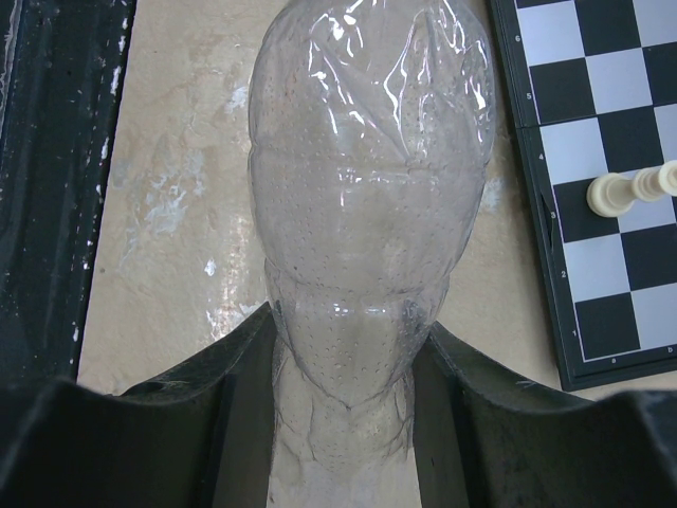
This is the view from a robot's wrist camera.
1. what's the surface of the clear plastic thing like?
it's shiny and see-through, with creases and lots of little droplet-like dots.
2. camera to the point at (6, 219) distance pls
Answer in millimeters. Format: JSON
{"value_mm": 249}
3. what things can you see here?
there's a clear plastic bottle held in black gripper fingers, a chessboard with a cream chess piece on it, and a black object along the left edge, all on a beige surface.
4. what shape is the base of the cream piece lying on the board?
its base is round.
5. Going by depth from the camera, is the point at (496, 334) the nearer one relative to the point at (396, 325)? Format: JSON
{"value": false}
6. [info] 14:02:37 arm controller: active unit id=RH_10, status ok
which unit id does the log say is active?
RH_10
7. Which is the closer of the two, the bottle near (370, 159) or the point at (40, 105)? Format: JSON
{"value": "bottle near (370, 159)"}
